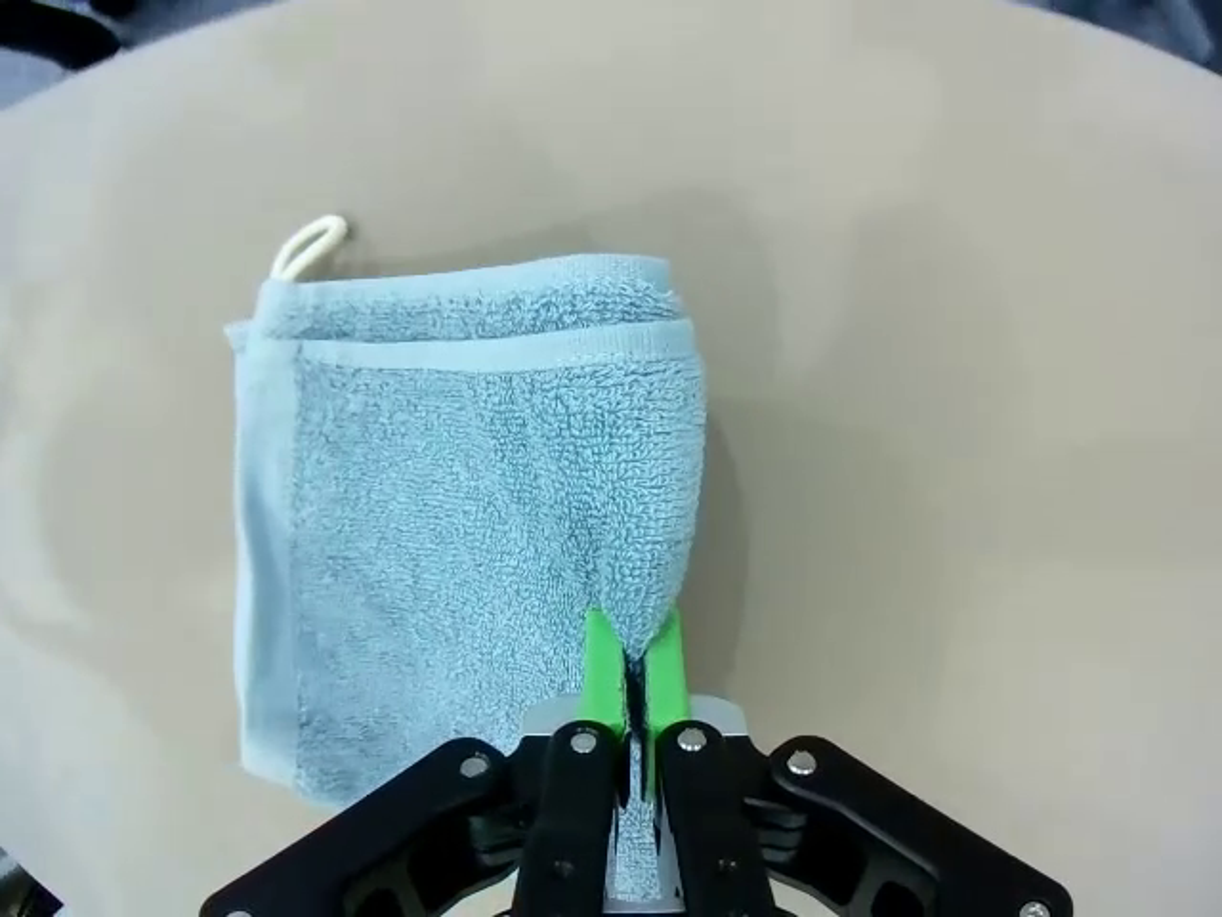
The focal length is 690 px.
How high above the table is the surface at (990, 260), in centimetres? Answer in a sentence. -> It's 0.0 centimetres up.
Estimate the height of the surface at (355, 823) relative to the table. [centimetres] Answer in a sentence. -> It's 13.2 centimetres up.
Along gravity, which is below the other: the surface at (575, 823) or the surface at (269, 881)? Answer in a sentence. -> The surface at (575, 823) is lower.
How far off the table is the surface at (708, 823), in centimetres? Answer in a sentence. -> Its height is 12.1 centimetres.
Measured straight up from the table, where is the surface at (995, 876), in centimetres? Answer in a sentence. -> Its height is 12.7 centimetres.
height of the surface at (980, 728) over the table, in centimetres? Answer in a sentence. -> It's 0.0 centimetres up.
